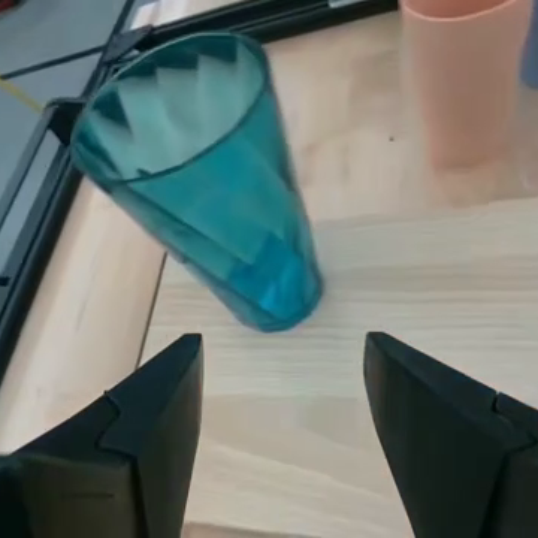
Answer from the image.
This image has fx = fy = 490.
[request] Suppose the orange cup and a cup placed at the exact middle of the image trade positions. Which way does the cup travel, left or right?
[reply] right
[request] If this image were projected onto a see-through screen, is the orange cup on the left or right for viewers on the projector's side?
[reply] right
[request] With x growing to the right, is centre_x minus the teal tumbler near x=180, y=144's x less than zero?
[reply] no
[request] Suppose the image is cut in two down the middle and only the left piece is saved. Is the teal tumbler in the saved piece?
[reply] yes
